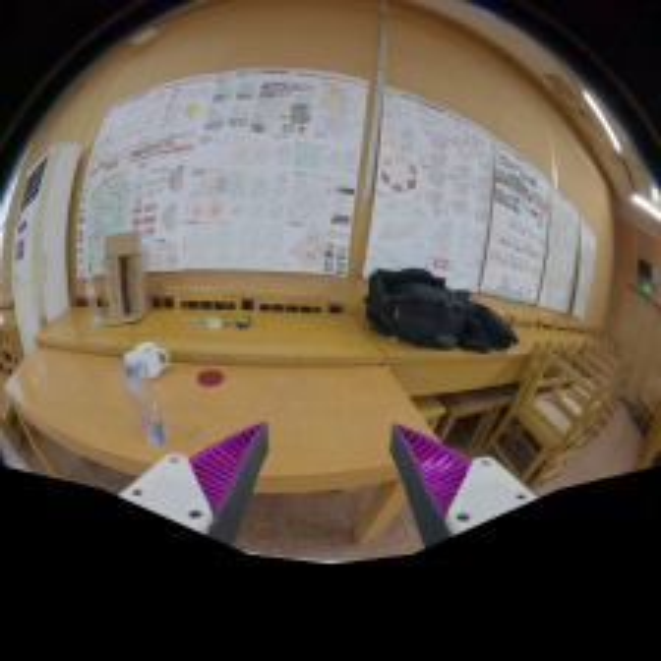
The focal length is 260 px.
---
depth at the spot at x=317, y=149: 102.1 cm.
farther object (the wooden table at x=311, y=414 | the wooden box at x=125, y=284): The wooden box.
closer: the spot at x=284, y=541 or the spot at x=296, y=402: The spot at x=296, y=402.
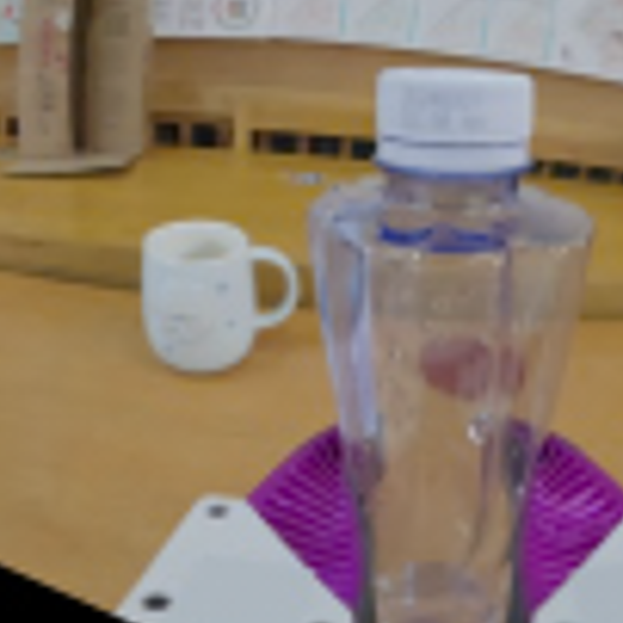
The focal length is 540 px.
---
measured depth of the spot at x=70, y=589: 23.7 cm.
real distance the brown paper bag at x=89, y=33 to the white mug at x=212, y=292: 61.2 cm.
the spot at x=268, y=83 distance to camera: 89.4 cm.
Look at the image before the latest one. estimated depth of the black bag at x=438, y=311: 98.6 cm.
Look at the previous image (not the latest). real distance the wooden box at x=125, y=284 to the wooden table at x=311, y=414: 107.4 cm.
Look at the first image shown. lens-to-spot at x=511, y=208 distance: 132.3 cm.
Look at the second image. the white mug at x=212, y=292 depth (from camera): 38.5 cm.
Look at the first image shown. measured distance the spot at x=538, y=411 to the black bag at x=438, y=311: 97.9 cm.
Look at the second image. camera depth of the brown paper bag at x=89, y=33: 72.9 cm.
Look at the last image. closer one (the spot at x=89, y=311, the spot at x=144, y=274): The spot at x=144, y=274.
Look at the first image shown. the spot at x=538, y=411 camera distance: 108.4 cm.
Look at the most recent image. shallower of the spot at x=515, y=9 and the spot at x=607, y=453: The spot at x=607, y=453.
